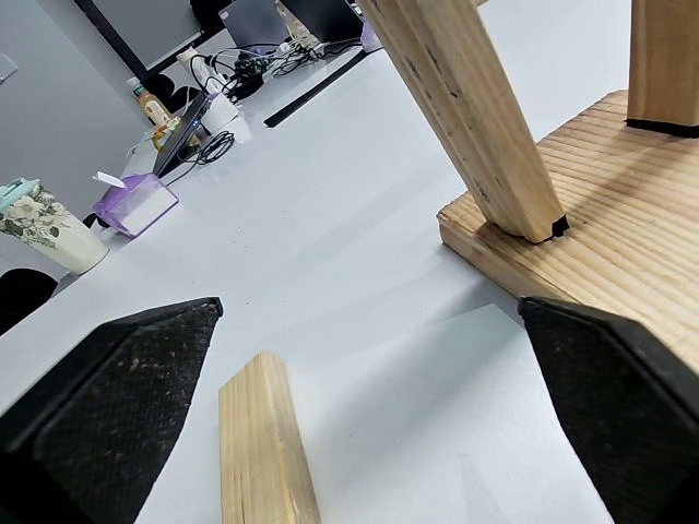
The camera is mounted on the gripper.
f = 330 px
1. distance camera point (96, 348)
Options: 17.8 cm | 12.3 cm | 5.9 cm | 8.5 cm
5.9 cm
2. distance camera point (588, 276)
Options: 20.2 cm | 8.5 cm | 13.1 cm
13.1 cm
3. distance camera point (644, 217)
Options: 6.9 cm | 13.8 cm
13.8 cm
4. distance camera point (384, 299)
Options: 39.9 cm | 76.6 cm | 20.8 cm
20.8 cm
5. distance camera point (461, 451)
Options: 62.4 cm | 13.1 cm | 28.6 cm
13.1 cm
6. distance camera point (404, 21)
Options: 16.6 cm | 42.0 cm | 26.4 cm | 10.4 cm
10.4 cm
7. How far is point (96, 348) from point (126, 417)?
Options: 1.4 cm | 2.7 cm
1.4 cm
